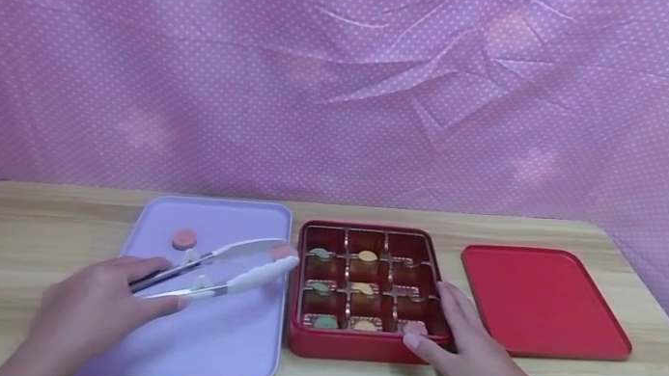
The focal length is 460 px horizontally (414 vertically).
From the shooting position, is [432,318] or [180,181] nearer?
[432,318]

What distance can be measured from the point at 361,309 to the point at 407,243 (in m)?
0.139

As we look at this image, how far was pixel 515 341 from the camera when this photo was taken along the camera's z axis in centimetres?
59.5

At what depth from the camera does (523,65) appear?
62.6 centimetres

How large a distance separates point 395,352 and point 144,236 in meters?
0.374

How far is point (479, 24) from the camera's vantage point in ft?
1.950

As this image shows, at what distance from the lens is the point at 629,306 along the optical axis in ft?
2.174

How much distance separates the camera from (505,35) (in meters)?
0.608

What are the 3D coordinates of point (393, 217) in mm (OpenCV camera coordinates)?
(98, 53, 772)

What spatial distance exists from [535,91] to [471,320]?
366mm

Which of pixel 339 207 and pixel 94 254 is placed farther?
pixel 339 207

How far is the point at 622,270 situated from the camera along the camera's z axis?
2.345 feet

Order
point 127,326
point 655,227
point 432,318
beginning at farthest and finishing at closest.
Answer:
point 655,227 → point 432,318 → point 127,326

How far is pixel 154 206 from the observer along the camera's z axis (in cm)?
70.9

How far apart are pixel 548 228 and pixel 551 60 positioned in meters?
0.328

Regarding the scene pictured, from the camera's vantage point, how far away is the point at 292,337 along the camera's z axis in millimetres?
554

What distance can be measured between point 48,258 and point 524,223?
0.713 meters

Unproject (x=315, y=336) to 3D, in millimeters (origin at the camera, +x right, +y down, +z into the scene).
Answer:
(-21, 179, 539)

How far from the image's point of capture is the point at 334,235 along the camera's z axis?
0.691m

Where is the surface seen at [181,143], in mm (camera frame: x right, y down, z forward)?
(-227, -74, 690)

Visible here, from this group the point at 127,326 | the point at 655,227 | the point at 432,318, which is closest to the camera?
the point at 127,326

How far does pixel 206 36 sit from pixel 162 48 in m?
0.058
